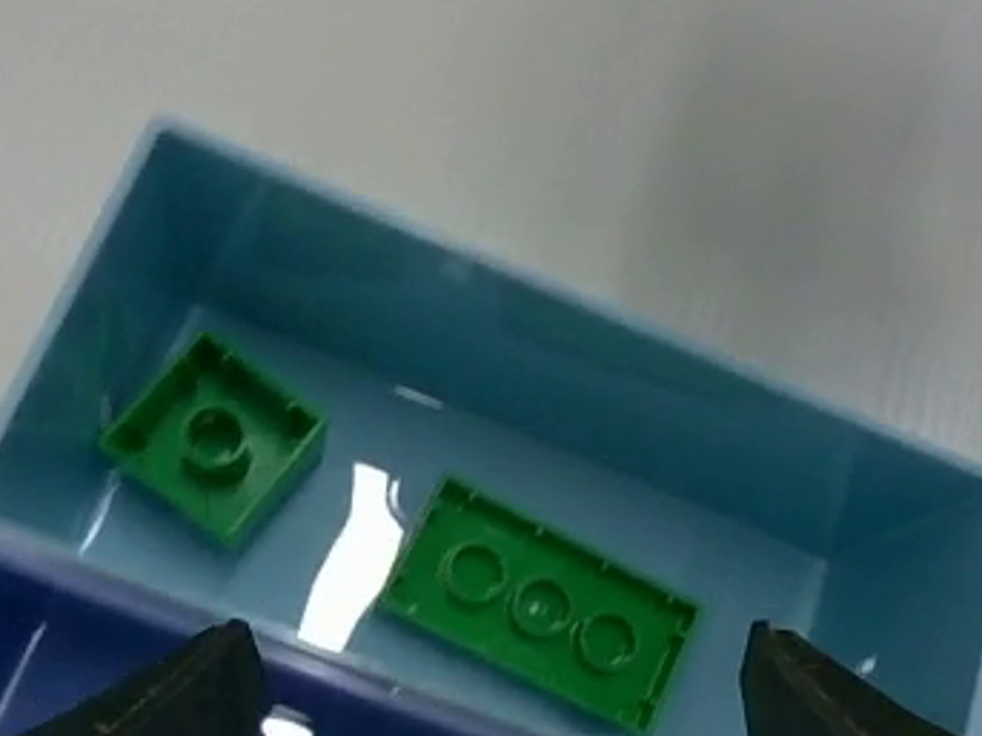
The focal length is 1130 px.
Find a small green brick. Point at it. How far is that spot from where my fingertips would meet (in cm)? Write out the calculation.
Where the fingertips would meet: pixel (495, 656), depth ≈ 14.9 cm
Small green brick: pixel (488, 579), depth ≈ 24.1 cm
Ahead = object depth - fingertip depth = 24.1 - 14.9 = 9.2 cm
Right of the fingertips ≈ -0.6 cm
Down from the fingertips ≈ -0.5 cm
Total distance = √(ahead² + right² + down²) = √(9.2² + (-0.6)² + (-0.5)²) = 9.2 cm
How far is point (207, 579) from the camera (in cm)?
23.4
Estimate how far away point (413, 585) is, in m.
0.238
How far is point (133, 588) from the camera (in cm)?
16.7
